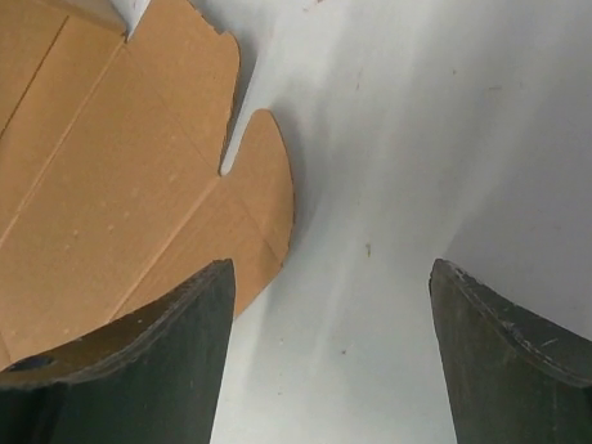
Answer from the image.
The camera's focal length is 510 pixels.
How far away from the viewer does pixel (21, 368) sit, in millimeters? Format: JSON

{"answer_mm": 77}

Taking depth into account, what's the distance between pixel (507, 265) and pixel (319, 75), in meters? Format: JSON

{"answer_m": 0.095}

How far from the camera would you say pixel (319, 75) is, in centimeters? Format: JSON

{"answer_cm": 18.6}

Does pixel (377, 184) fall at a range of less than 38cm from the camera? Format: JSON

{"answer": true}

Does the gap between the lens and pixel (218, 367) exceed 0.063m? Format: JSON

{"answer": true}

